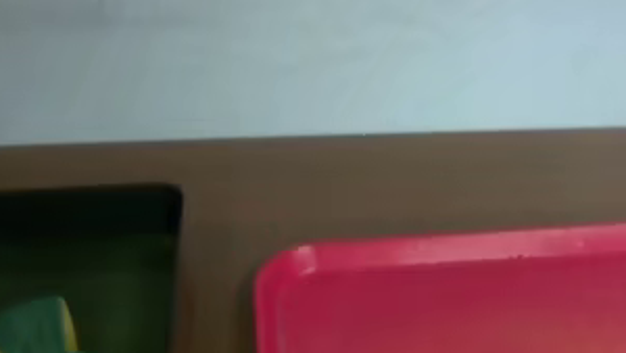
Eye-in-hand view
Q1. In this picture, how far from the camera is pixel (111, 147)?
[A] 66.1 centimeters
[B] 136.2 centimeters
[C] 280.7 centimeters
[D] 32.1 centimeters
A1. [A] 66.1 centimeters

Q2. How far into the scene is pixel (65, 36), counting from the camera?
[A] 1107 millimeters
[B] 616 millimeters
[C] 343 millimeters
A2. [B] 616 millimeters

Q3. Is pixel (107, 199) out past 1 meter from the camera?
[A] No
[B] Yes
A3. [A] No

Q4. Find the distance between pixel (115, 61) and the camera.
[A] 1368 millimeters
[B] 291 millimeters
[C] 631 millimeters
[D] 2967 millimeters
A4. [C] 631 millimeters

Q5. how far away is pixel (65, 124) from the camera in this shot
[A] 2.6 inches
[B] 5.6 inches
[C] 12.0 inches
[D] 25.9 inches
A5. [D] 25.9 inches

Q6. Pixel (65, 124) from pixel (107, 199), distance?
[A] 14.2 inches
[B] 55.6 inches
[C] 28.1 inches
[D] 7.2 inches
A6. [D] 7.2 inches

